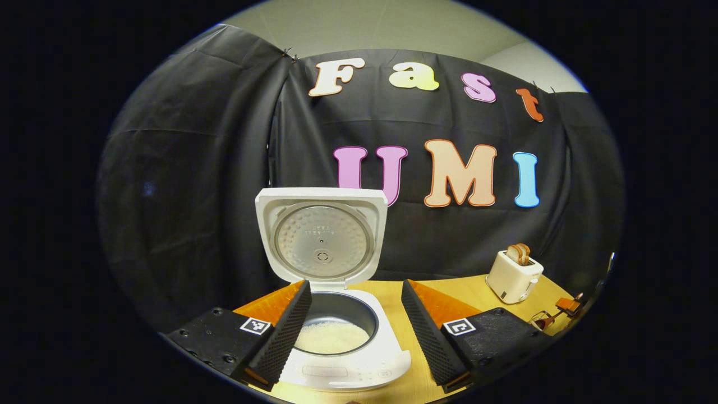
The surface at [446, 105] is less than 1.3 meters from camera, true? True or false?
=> true
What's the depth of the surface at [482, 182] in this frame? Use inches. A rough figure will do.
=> Its depth is about 23 inches.
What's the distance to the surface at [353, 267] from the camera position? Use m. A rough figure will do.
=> About 0.34 meters from the camera.
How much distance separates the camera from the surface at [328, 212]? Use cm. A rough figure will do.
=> 29 centimeters, roughly.
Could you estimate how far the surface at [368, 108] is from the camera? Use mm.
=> Looks like 659 millimeters.
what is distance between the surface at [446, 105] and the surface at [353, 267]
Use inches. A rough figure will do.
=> 30 inches
